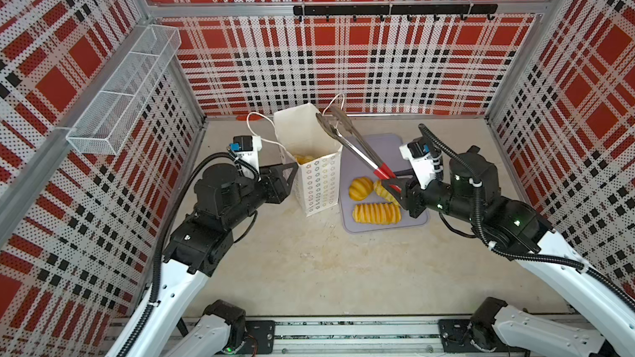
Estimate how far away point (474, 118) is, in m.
1.25
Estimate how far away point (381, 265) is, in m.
0.86
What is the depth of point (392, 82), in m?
1.17
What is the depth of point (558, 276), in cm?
43.3
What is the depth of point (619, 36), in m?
0.70
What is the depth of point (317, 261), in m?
0.87
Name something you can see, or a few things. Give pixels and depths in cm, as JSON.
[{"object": "bottom ridged bread loaf", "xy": [366, 213], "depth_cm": 91.9}, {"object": "white wire mesh basket", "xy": [103, 128], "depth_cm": 69.4}, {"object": "aluminium base rail", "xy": [318, 348], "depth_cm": 74.1}, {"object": "round striped bun", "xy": [360, 187], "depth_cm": 98.0}]
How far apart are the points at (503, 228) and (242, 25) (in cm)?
89.9
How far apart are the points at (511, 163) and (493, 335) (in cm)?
68.9
